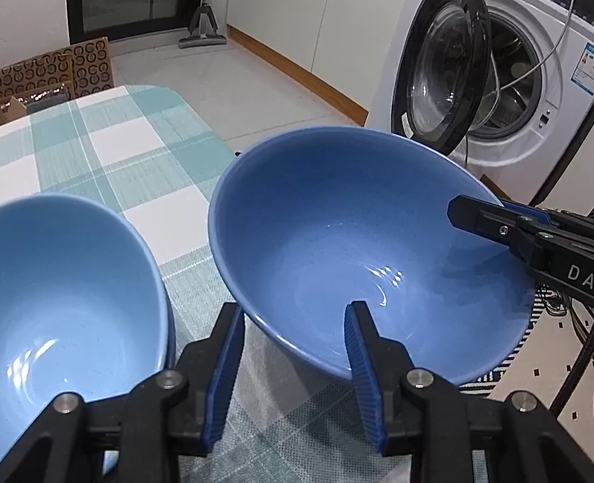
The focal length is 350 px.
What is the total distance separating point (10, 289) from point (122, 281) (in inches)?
3.50

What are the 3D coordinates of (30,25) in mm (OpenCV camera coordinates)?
(-811, -637, 685)

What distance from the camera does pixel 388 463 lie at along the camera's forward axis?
0.198 m

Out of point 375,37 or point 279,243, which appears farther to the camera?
point 375,37

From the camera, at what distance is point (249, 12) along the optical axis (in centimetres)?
154.3

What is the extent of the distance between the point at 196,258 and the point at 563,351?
1.068 meters

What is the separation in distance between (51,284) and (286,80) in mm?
1544

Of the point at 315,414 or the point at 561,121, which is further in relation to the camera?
the point at 561,121

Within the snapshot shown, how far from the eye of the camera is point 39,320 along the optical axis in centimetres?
18.6

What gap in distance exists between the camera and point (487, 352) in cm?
14.4

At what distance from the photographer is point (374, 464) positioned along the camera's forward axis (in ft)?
0.648

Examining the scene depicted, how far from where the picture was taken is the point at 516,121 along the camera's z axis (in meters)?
0.753

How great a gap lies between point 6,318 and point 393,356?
23.1 centimetres

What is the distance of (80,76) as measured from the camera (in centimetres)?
87.6

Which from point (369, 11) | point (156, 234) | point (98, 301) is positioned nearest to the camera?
point (98, 301)

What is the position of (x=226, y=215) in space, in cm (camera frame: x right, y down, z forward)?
(-3.4, -1.2, 16.9)

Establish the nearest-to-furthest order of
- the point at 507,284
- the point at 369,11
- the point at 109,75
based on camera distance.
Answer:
the point at 507,284 < the point at 109,75 < the point at 369,11

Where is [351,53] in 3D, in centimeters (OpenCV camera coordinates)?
(20.8, -70.3, 118.6)

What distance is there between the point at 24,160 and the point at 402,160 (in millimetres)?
401

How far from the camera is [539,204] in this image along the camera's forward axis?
0.808m

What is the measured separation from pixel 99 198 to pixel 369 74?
1.130 m

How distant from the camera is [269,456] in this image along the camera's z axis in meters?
0.193

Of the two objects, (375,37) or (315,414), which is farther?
(375,37)
